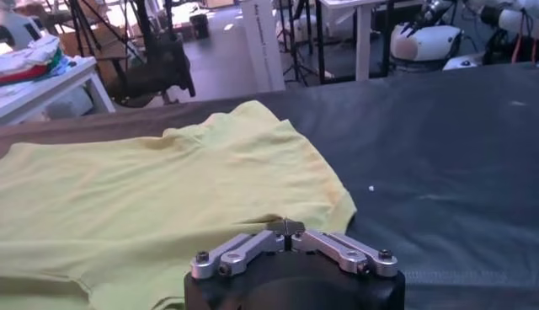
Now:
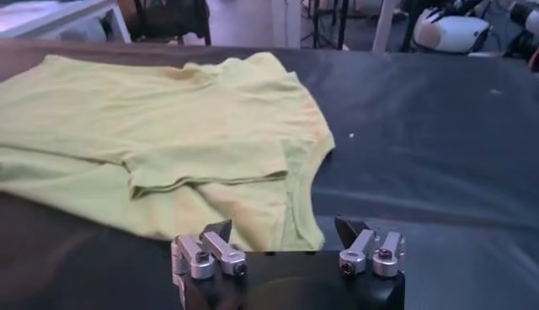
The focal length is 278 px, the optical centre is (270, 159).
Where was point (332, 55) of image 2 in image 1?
[323, 91]
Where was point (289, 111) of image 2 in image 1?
[290, 169]
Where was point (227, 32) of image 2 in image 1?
[210, 81]
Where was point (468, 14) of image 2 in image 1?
[438, 23]
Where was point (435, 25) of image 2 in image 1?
[411, 39]
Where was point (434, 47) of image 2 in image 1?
[413, 59]
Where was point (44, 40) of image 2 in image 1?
[12, 127]
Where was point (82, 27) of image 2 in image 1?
[65, 99]
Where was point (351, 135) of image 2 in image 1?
[371, 188]
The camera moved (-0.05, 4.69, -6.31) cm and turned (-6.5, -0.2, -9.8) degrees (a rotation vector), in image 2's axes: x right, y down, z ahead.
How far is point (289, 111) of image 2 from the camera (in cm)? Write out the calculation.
Same point in image 1: (290, 169)
Lens distortion: small
Without the rotation = (290, 169) rotated by (6.5, 0.2, 9.8) degrees = (292, 141)
Parallax in y = 141 - 111 = 30 px
Pixels from centre = 141 - 159 = -18 px
Depth = (focal length × move down - pixels from centre × move ahead) / parallax = (278 × 4.69 - (-18) × (-6.31)) / 30 = (1303.82 - 113.58) / 30 = 1190.24 / 30 = 39.7 cm
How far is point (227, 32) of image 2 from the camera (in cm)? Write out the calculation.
Same point in image 1: (210, 81)
Lens distortion: small
Without the rotation = (210, 81) rotated by (6.5, 0.2, 9.8) degrees = (226, 36)
Parallax in y = 36 - 32 = 4 px, too small to triangulate
Estimated depth ≈ 301.1 cm
